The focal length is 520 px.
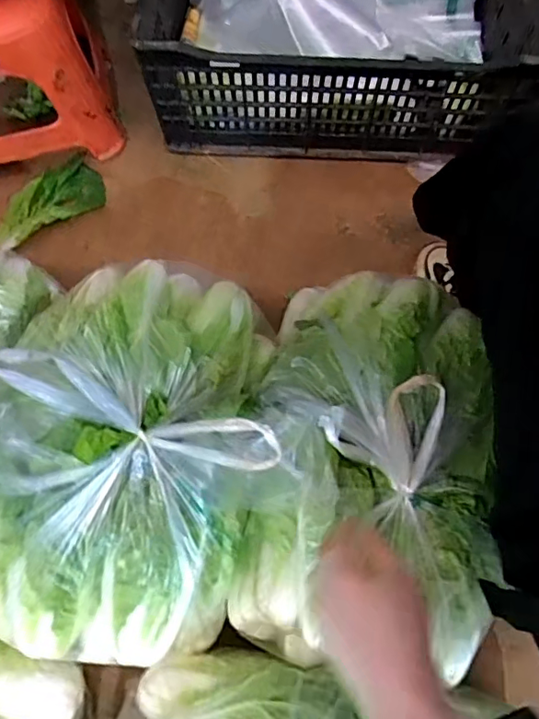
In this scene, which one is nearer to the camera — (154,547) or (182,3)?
(154,547)

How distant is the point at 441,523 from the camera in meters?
0.490

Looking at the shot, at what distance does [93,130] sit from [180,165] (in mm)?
143

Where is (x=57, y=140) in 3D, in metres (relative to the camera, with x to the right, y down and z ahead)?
(-0.323, -0.336, 0.778)

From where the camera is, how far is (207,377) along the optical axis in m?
0.544

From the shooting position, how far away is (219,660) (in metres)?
0.597

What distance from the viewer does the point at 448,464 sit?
0.510m

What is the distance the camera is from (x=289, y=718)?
1.641 feet

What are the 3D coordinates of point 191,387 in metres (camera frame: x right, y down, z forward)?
(-0.077, 0.025, 0.538)

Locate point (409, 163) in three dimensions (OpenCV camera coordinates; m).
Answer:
(0.244, -0.342, 0.863)

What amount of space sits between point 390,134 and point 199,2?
41.6 cm

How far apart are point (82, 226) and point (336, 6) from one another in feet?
1.689

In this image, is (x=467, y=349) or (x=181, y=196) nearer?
(x=467, y=349)

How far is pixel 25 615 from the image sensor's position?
517mm

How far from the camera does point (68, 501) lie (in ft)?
1.702

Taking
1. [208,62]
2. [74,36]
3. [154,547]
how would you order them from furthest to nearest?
[74,36]
[208,62]
[154,547]

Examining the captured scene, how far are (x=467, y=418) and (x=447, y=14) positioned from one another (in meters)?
0.835

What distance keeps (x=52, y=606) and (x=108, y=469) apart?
128 millimetres

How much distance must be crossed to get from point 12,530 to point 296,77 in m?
0.644

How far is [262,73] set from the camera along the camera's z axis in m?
0.682

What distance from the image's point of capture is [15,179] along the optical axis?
81.1 centimetres

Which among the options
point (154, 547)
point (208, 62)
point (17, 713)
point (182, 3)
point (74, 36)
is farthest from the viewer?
point (182, 3)
